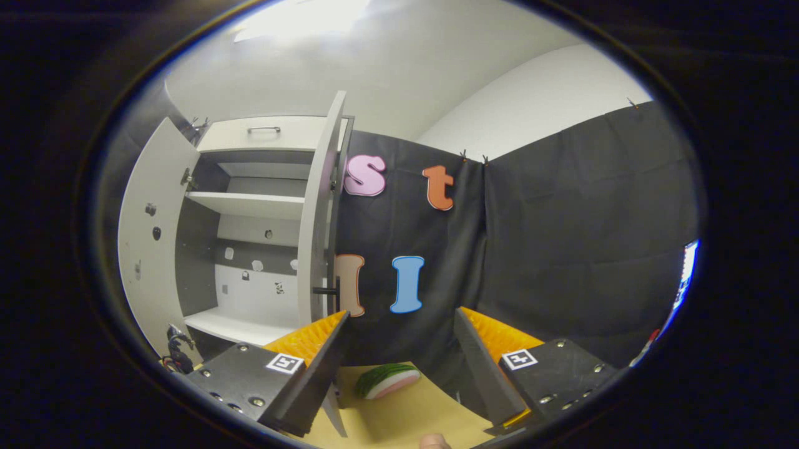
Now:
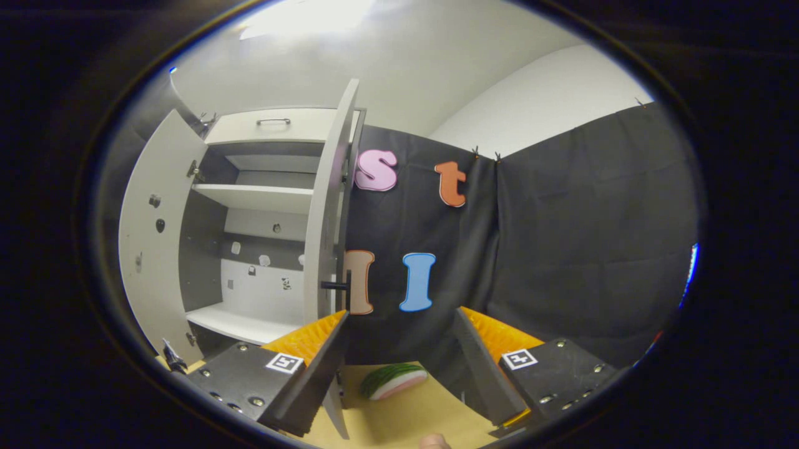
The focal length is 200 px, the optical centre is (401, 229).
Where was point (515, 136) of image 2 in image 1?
[503, 139]
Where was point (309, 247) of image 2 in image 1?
[301, 252]
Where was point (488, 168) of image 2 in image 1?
[476, 171]
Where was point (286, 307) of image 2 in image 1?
[280, 310]
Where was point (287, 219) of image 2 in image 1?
[278, 225]
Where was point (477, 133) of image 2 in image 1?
[465, 136]
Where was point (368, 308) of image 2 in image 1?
[360, 310]
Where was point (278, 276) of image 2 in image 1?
[271, 281]
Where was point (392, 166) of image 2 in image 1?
[380, 171]
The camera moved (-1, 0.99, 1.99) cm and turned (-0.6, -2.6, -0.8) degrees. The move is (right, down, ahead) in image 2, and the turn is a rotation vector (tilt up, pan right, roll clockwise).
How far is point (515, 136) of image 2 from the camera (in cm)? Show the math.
Match in image 1: (503, 139)
Lens distortion: too large to triangulate
Depth ≈ 107.0 cm
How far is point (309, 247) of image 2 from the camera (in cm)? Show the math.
Match in image 1: (301, 252)
Lens distortion: too large to triangulate
Depth ≈ 20.0 cm
